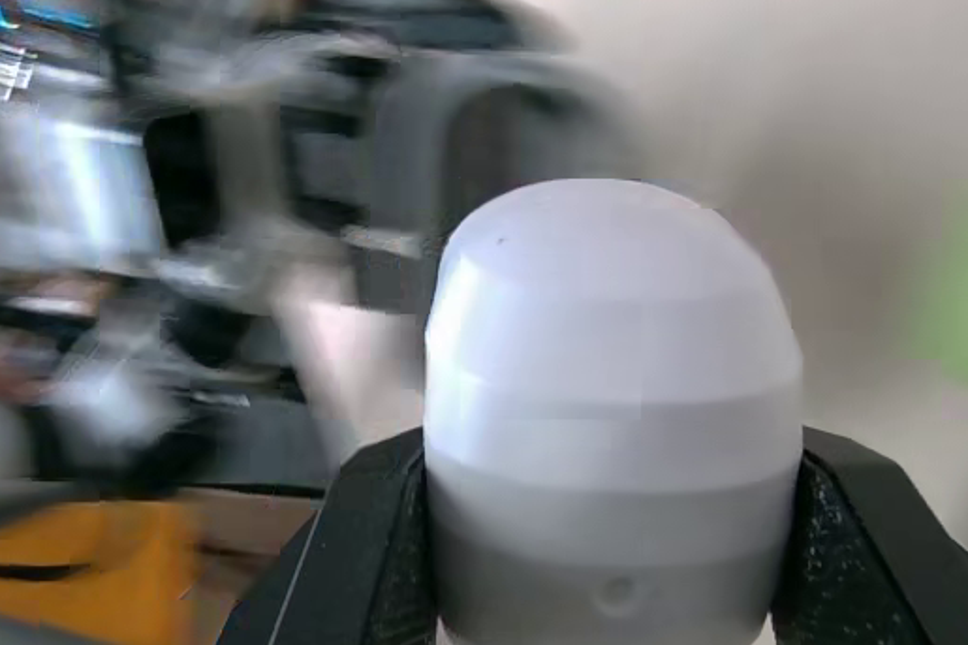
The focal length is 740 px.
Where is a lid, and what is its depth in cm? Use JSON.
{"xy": [617, 427], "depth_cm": 7.0}
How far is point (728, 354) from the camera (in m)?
0.073
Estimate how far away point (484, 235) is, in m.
0.084
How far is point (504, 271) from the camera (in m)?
0.078
